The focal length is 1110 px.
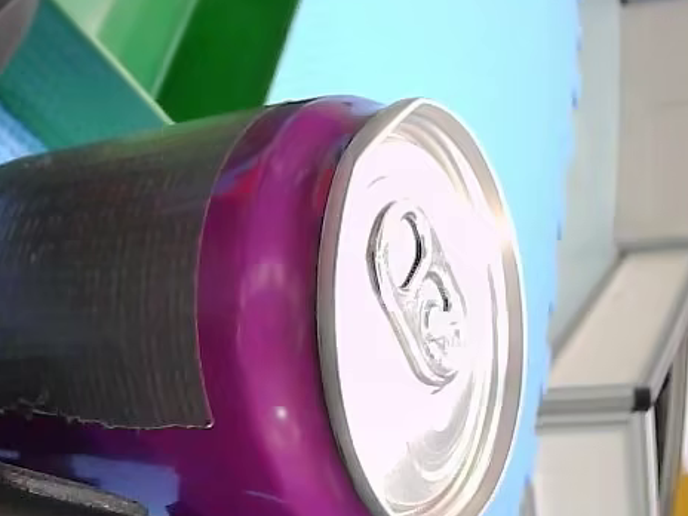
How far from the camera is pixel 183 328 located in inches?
4.26

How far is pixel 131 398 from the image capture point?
4.42 inches

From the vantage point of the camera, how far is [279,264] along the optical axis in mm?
106

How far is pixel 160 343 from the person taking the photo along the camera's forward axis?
110mm

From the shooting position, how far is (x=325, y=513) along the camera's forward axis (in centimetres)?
11.0

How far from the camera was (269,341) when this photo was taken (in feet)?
0.34

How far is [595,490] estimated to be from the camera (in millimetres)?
1425

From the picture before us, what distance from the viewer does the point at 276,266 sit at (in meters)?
0.11
